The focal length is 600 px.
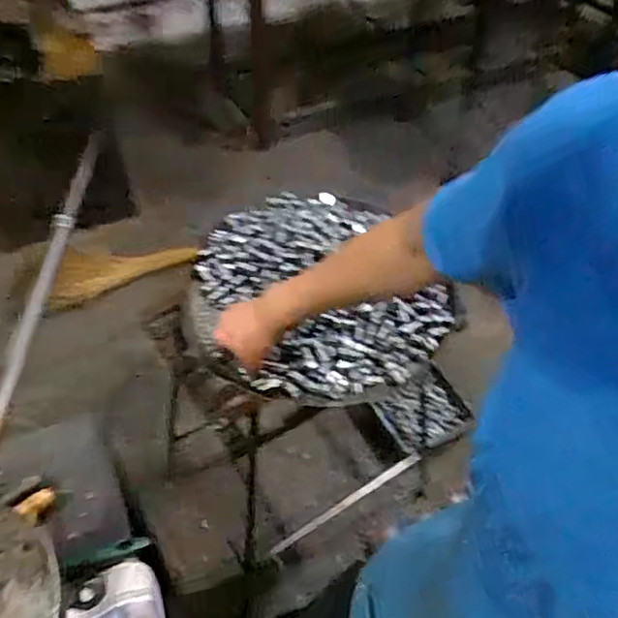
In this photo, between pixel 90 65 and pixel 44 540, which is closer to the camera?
pixel 44 540

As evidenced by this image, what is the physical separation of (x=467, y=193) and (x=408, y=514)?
1105 mm

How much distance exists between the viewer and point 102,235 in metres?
2.177

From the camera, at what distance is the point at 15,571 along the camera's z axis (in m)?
0.421

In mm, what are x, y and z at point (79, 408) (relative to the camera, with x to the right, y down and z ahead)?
(-564, 245, 1470)

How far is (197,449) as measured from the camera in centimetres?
144.2

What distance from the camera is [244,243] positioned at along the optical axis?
0.875 metres

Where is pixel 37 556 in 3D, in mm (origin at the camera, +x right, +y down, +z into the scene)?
(-196, 179, 430)

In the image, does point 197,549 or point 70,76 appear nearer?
point 197,549

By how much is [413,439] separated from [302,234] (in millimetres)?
757

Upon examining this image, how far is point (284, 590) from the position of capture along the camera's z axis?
4.104 feet

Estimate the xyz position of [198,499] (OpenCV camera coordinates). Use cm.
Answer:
(-25.6, 44.0, 137.8)

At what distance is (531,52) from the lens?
2.572 m

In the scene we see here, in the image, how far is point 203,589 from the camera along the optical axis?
4.181ft

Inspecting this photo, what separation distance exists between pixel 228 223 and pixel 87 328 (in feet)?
3.105

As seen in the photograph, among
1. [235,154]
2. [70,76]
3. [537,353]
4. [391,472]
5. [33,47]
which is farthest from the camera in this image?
[235,154]

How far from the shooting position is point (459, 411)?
1.454 metres

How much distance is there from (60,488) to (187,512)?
79.9 cm

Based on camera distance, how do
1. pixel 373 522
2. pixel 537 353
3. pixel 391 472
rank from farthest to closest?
pixel 373 522
pixel 391 472
pixel 537 353

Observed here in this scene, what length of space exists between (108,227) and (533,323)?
2.046 meters

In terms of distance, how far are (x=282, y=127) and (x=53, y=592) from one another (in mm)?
2199

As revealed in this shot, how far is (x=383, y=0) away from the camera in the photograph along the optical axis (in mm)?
2641

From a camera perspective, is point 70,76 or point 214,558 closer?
point 214,558
